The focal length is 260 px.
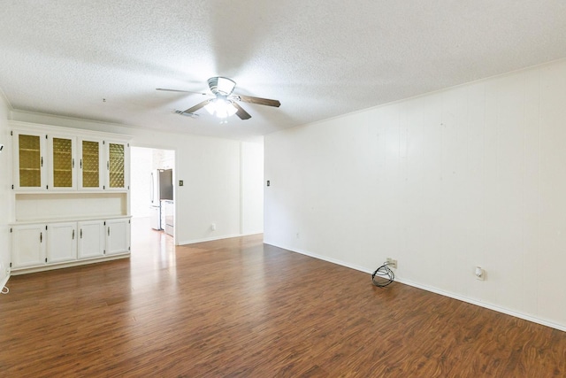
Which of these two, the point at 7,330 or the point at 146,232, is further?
the point at 146,232

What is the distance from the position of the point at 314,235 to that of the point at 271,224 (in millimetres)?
1262

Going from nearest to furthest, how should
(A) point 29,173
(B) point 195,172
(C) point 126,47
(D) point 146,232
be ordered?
(C) point 126,47
(A) point 29,173
(B) point 195,172
(D) point 146,232

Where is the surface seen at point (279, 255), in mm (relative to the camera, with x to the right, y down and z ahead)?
(-59, 1258, 5012)

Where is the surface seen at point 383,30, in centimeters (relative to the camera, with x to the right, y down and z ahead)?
(75, -118, 198)

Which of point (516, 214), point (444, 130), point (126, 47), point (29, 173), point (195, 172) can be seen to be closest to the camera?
point (126, 47)

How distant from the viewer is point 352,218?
14.0ft

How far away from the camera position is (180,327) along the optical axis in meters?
2.48

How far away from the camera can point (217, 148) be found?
20.9 feet

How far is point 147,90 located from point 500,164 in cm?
407

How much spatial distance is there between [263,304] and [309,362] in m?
1.03

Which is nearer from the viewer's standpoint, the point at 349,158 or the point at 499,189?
the point at 499,189

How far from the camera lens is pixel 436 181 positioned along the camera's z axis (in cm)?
331

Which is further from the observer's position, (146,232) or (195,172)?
(146,232)

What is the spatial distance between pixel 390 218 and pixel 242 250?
293 cm

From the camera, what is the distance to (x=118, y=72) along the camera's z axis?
8.78 ft

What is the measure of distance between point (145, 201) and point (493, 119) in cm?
1056

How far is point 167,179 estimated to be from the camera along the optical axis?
725 cm

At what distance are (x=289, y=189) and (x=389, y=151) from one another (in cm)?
223

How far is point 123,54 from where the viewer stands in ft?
7.63

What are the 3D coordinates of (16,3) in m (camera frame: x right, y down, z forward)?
(-1.69, -1.18, 1.68)

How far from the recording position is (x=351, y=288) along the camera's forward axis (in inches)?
135

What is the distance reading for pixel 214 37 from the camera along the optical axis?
2.06 metres
